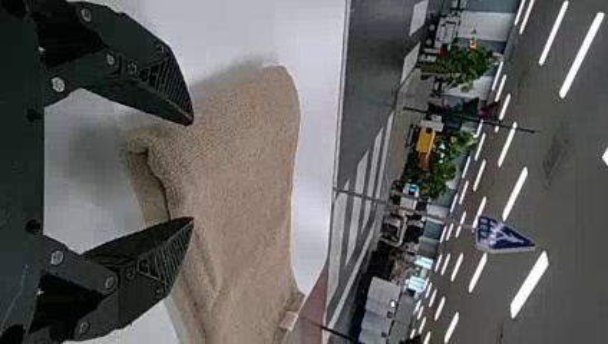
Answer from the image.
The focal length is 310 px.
Depth to point (502, 327), please. Answer in m. -> 5.00
How far is point (514, 95) located from point (581, 287), in m? -> 7.13
From where this photo was taken, how far away is point (456, 311), in m? -> 7.94
At what distance from the camera does point (559, 152) appear, in m? -> 4.67
Distance of point (581, 287) from the lens, in m? -> 3.25
what is distance of point (306, 103) to the camera
Answer in m. -> 0.43
I need to know: is point (514, 95) over 20 meters from the camera? Answer yes or no. -> No.
Point (352, 307) — depth, in m? -> 7.75
